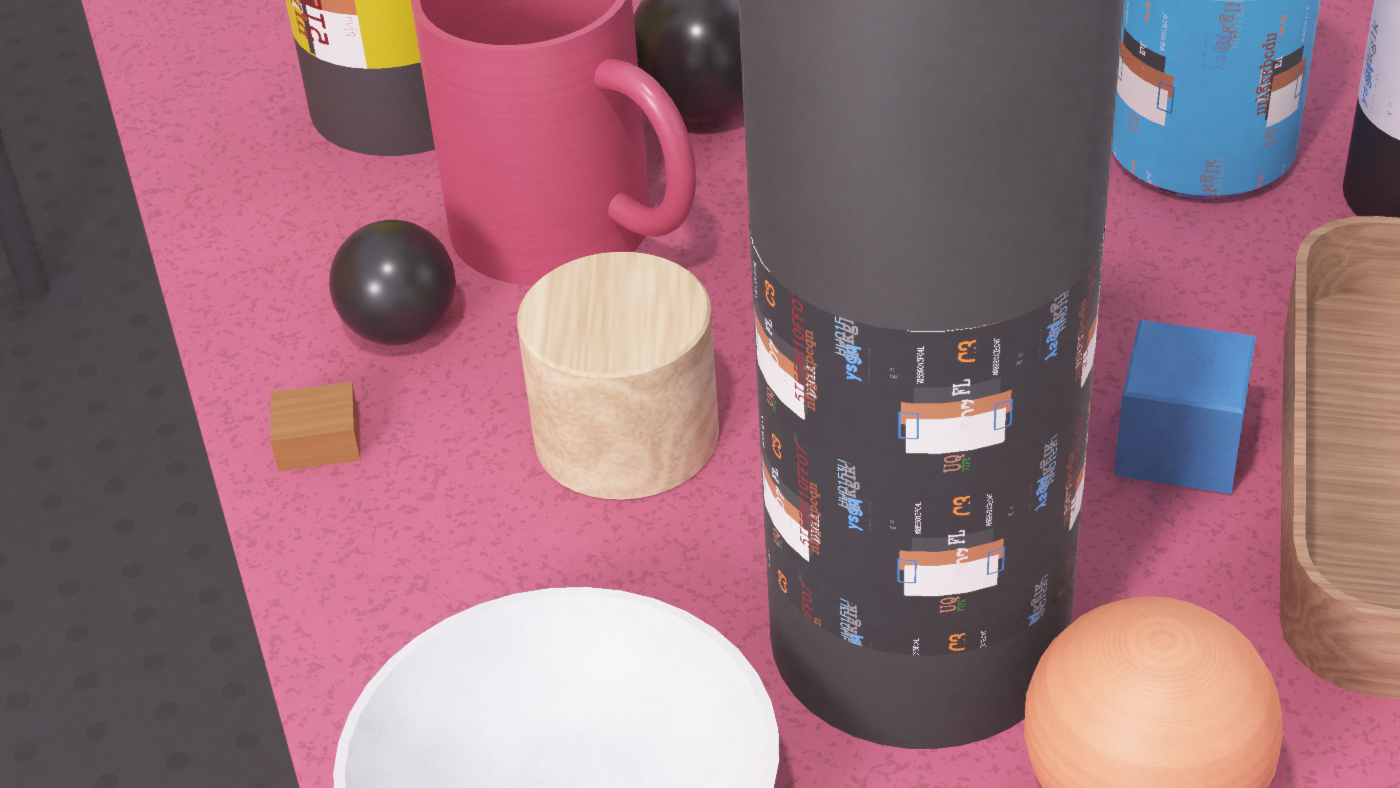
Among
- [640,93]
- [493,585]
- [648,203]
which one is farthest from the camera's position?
[648,203]

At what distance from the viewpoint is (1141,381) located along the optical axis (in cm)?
68.2

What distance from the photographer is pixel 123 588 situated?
1.696 meters

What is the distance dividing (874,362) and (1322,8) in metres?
0.438

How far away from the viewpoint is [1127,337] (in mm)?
752

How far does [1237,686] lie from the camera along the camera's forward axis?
0.562 meters

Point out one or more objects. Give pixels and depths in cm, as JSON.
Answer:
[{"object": "ball", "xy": [1152, 702], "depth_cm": 55.7}, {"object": "mug", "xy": [546, 132], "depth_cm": 74.6}]

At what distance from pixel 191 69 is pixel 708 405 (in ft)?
1.044

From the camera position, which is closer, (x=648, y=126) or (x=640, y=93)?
(x=640, y=93)

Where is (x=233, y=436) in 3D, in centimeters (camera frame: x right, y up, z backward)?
(-15.4, -1.4, -74.0)

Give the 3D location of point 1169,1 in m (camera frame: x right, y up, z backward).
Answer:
(0.158, 0.132, -0.753)

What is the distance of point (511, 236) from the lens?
776 mm

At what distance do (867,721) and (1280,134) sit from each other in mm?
291

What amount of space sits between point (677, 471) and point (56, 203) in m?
1.493

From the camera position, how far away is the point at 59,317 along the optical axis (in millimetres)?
1941

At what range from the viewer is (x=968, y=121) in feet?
1.588

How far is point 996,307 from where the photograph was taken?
0.522m

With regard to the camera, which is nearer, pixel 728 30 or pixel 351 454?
pixel 351 454
